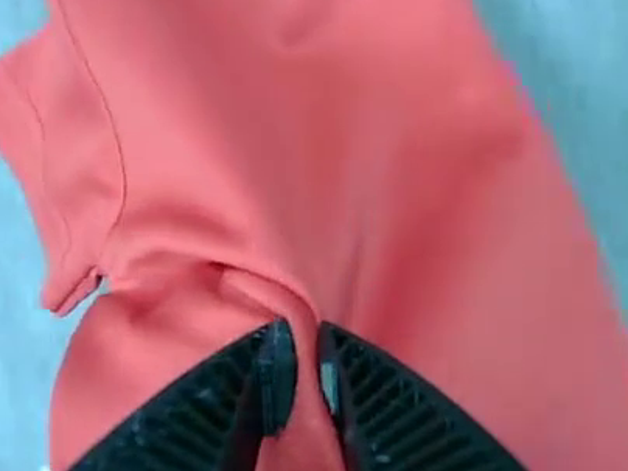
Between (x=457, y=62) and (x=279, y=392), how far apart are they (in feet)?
0.44

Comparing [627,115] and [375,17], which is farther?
[627,115]

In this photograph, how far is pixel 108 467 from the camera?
0.09 metres

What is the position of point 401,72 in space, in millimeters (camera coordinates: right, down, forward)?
(27, -50, 215)

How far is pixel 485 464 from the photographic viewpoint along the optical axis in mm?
92

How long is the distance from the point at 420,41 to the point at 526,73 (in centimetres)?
6.4

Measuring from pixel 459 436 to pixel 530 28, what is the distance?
0.655 ft

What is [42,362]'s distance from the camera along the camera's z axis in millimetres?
272

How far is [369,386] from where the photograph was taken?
0.11 m

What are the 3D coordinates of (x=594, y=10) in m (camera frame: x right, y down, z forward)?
(0.103, -0.083, 0.257)

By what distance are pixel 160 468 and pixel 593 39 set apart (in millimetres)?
230

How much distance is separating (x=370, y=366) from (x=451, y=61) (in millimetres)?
128

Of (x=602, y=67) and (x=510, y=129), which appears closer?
(x=510, y=129)

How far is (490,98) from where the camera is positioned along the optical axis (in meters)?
0.22

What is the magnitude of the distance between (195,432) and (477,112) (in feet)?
0.49

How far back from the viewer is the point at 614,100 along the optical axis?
262 mm

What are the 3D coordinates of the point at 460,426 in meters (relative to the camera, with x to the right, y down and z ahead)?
(0.021, 0.027, 0.100)

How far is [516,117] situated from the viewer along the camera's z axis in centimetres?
21.9

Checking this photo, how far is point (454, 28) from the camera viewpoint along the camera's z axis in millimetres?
217

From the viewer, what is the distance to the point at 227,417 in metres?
0.10

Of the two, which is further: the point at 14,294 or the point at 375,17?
the point at 14,294
